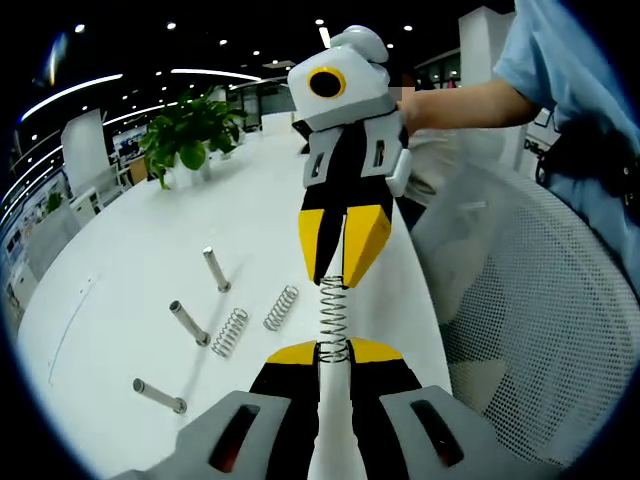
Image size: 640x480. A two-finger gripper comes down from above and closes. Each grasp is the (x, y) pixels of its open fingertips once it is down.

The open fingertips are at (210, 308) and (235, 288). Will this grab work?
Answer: No

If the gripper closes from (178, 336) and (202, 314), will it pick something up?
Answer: Yes

